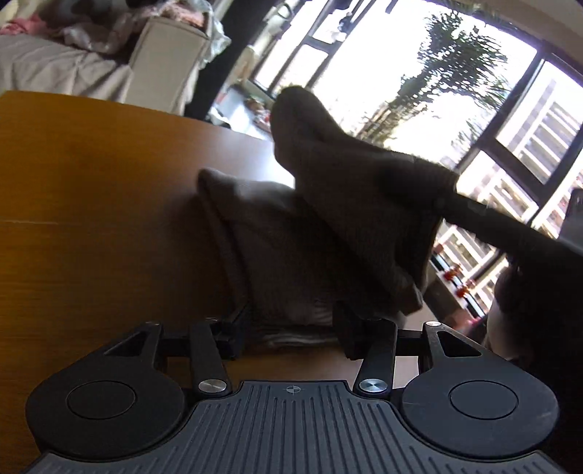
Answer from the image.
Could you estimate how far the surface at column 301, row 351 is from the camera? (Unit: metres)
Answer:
It's roughly 0.186 metres from the lens.
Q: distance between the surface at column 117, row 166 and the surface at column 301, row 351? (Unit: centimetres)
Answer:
It's about 23.0 centimetres.
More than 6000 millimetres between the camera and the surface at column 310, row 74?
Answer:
no
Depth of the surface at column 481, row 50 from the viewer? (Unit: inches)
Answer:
I'd say 51.6 inches.
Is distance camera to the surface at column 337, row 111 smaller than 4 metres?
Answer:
yes
